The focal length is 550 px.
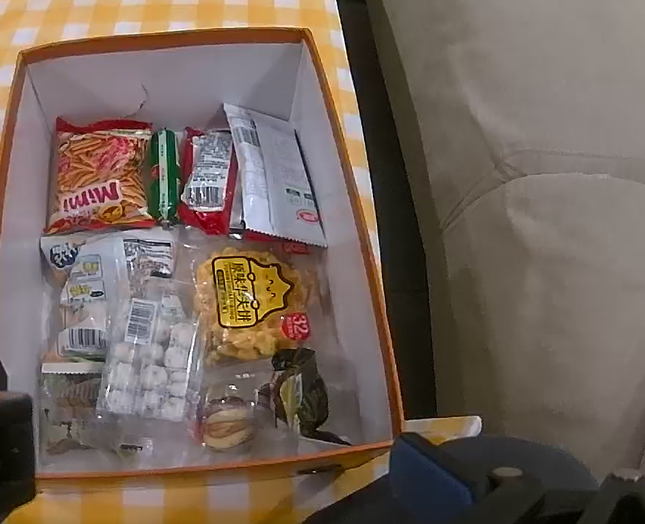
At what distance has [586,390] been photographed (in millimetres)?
444

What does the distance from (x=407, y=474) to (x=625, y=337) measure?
1.391ft

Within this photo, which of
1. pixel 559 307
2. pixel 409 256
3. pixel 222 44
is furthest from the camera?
pixel 409 256

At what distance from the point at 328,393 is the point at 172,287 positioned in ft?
0.386

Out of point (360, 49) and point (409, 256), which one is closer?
point (409, 256)

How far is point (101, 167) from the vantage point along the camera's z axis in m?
0.386

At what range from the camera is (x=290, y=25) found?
543 mm

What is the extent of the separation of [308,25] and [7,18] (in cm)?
32.8

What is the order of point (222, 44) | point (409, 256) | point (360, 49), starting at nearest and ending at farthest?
point (222, 44) → point (409, 256) → point (360, 49)

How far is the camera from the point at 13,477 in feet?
0.255

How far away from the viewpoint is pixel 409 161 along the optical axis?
0.781 metres

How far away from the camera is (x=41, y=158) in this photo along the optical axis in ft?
1.231

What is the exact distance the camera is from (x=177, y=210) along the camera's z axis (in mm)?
392

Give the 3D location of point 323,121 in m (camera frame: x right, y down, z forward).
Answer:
(0.002, -0.095, 0.368)

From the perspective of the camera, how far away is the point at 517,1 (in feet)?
2.186

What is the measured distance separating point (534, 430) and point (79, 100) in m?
0.479

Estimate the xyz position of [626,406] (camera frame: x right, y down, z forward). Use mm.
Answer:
(275, 118, 424)

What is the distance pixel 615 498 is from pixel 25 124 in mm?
388

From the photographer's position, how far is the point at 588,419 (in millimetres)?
433

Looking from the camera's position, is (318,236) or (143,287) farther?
(318,236)

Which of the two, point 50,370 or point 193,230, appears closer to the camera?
point 50,370

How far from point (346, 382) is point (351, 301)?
51 millimetres

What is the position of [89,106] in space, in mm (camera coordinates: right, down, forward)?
(-177, -125, 393)
